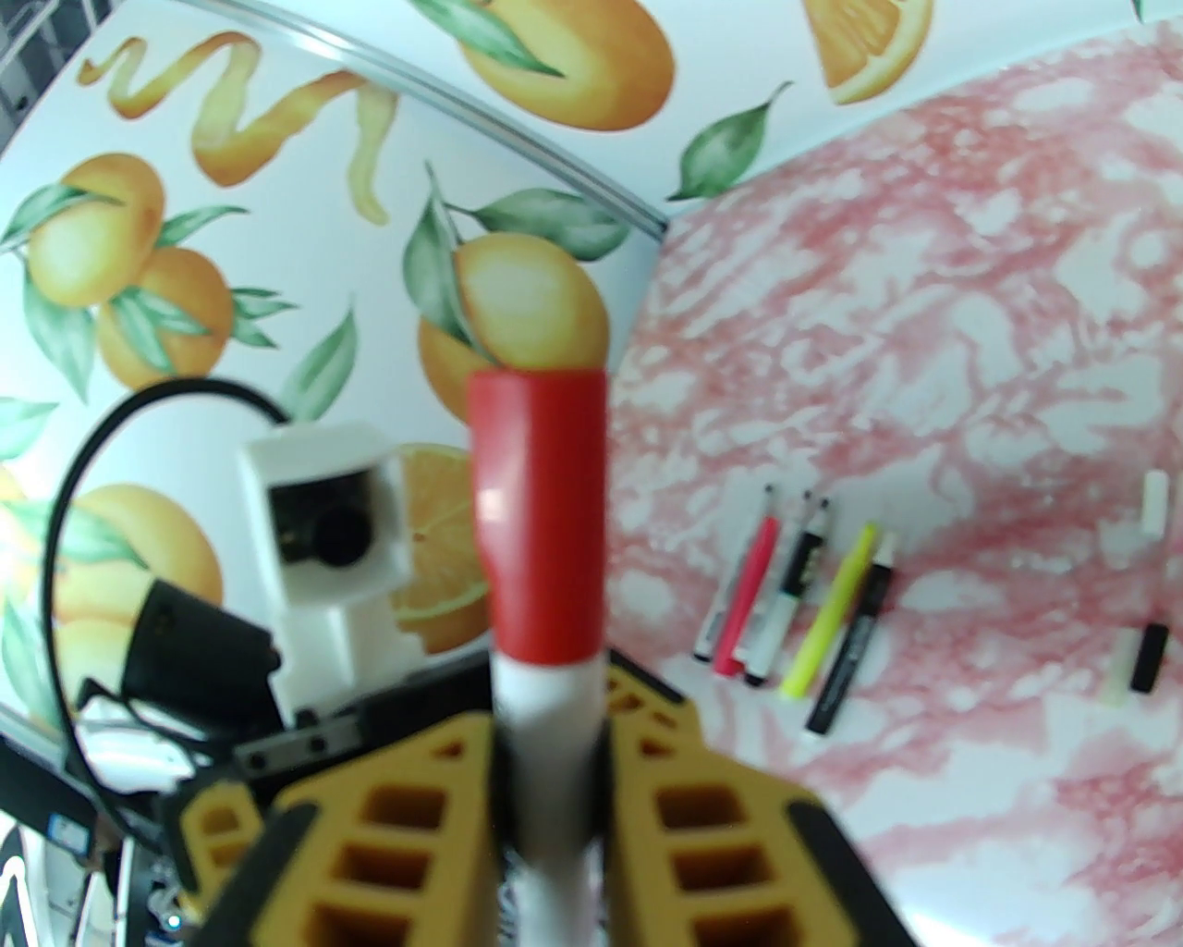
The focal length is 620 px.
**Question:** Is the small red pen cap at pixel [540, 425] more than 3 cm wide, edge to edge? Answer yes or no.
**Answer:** No.

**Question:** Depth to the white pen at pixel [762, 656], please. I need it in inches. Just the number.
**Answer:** 14

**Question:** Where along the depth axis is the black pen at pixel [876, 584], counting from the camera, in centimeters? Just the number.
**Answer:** 31

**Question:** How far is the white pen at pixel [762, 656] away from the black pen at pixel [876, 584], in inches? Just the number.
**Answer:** 4

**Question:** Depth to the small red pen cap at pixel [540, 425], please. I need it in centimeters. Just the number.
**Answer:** 7

